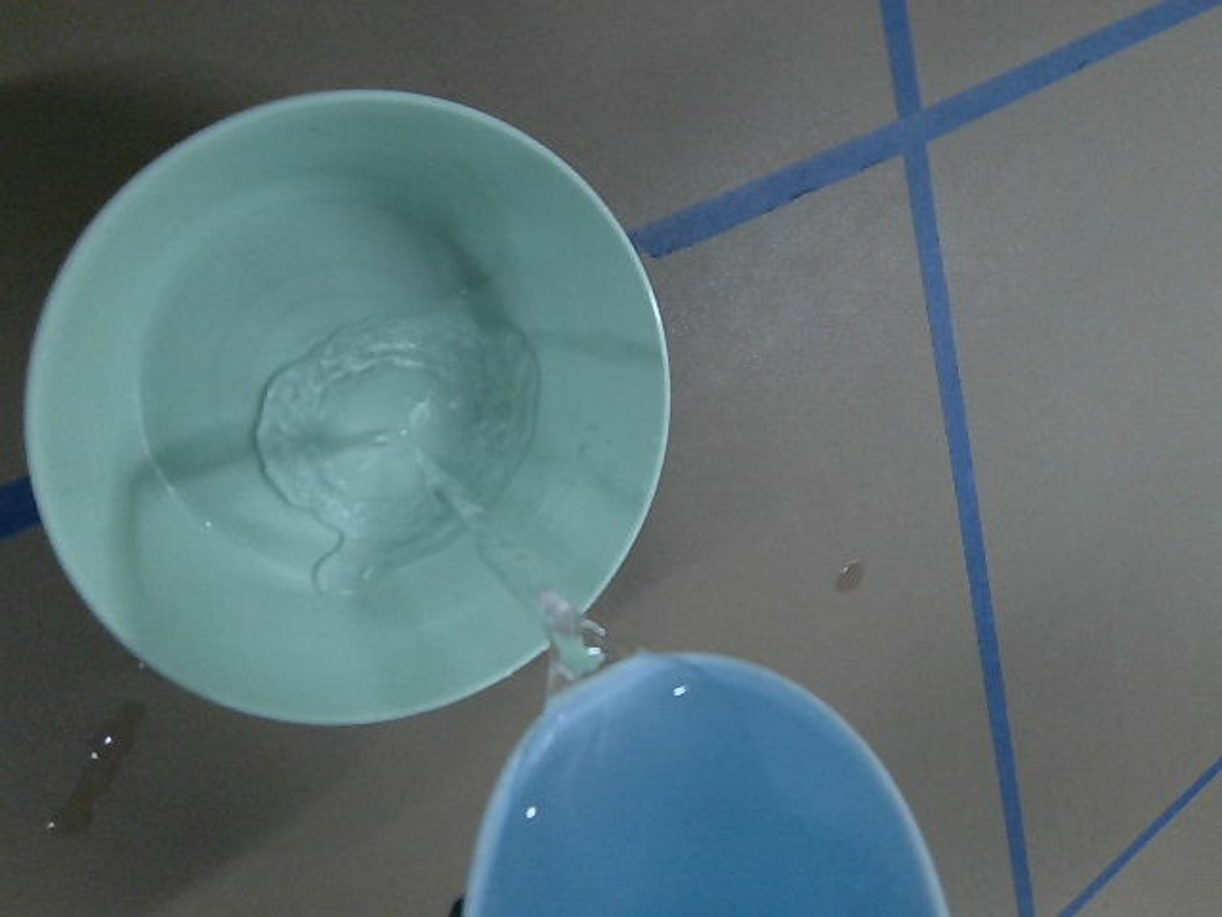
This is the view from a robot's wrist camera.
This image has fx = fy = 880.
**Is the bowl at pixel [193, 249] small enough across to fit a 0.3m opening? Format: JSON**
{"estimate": true}

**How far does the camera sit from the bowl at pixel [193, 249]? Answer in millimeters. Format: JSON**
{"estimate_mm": 177}

